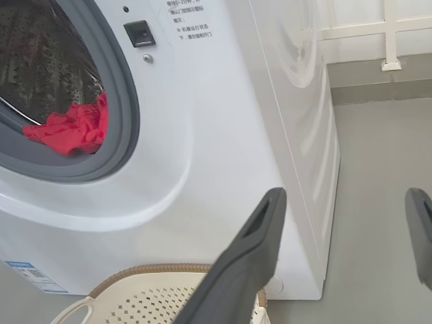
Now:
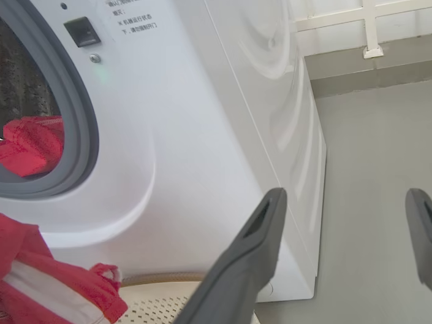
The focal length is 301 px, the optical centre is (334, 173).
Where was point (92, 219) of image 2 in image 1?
[120, 206]
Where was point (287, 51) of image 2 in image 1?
[314, 60]
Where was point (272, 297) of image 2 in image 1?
[281, 296]
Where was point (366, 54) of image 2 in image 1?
[384, 66]
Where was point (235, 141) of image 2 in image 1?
[268, 143]
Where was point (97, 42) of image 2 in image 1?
[152, 43]
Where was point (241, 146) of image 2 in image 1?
[272, 148]
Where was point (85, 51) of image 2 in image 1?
[140, 51]
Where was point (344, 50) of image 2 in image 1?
[363, 60]
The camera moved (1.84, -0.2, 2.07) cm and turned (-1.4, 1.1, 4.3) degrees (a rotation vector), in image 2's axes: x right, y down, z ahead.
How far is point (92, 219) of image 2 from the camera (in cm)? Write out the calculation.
In image 1: (120, 206)
Lens distortion: too large to triangulate
Depth by eye ≈ 40.7 cm
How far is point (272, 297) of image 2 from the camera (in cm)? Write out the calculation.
In image 1: (281, 296)
Lens distortion: small
Corrected for the turn = (281, 296) rotated by (1.4, -1.1, -4.3) degrees = (285, 292)
Shift in x = 285 − 272 = 13 px
Pixels from centre = 285 − 334 = -49 px
Depth = (focal length × move right − pixels from centre × move ahead) ÷ shift = (301 × 1.84 − (-49) × 2.07) ÷ 13 = (553.84 − (-101.43)) ÷ 13 = 655.27 ÷ 13 = 50.4 cm
